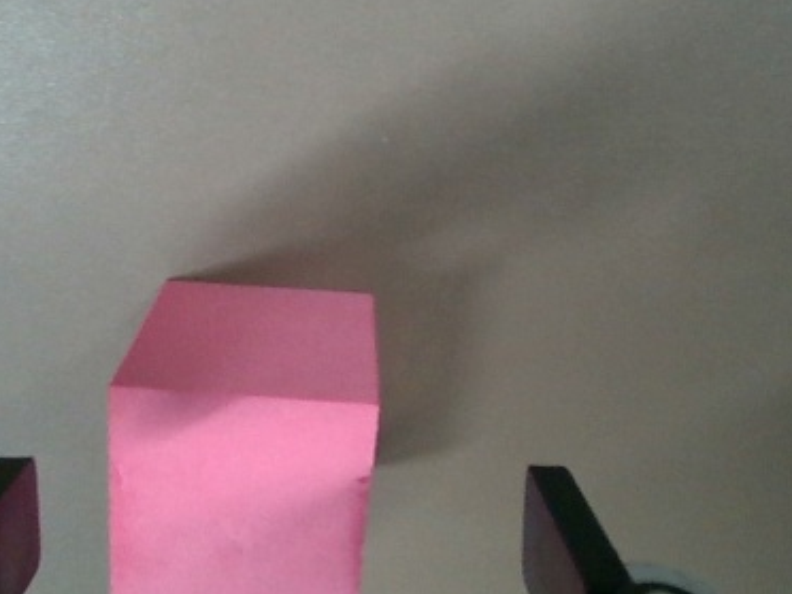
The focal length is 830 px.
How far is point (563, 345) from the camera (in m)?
0.240
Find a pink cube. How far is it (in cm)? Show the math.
Location: (245, 388)
Endpoints: (108, 441), (374, 457)
Apparent span = √((374 − 108)² + (457 − 441)²) = 266 px
Physical span ≈ 5.9 cm
Depth = focal length × physical span ÷ apparent span = 830 × 5.9 ÷ 266 = 18.4 cm
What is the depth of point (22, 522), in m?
0.145
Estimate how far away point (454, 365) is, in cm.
24.2
